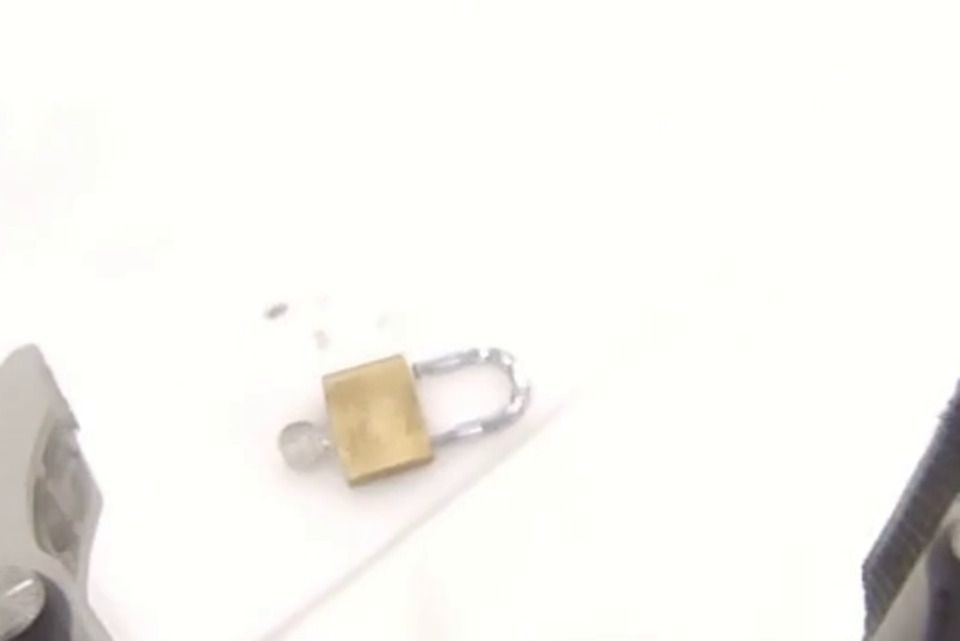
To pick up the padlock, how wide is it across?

about 4.4 cm

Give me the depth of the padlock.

about 33.5 cm

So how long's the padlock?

about 9.7 cm

